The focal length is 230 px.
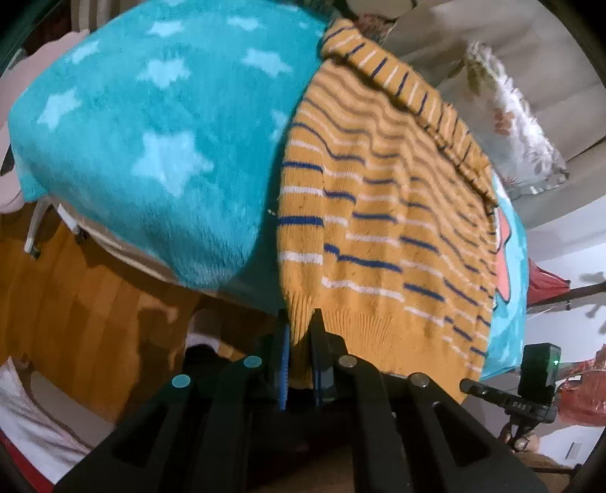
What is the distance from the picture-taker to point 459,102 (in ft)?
1.155

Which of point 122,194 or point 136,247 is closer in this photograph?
point 122,194

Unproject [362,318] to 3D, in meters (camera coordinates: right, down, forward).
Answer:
(0.044, 0.045, 0.157)

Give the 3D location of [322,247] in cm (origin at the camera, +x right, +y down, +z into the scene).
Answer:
(1.4, -0.4, 14.4)

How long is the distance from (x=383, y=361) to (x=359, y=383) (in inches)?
3.88

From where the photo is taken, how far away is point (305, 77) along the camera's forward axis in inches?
8.01

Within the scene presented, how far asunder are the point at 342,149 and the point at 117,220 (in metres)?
0.209

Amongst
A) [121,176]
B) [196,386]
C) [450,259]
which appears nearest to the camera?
[196,386]

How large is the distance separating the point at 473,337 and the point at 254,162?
0.337 meters

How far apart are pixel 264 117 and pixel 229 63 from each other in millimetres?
88

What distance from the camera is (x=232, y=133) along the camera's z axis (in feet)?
0.512

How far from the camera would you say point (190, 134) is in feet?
0.465

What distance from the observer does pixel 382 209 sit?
0.189 metres

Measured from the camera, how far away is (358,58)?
0.213m

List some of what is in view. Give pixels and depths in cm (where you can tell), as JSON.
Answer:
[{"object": "star-printed fleece blanket", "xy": [151, 151], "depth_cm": 12.8}, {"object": "floral cushion", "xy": [511, 125]}, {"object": "striped mustard sweater", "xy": [378, 212], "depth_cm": 18.9}]

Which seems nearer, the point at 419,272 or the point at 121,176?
the point at 121,176

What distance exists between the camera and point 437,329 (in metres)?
0.179

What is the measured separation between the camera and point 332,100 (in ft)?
0.664
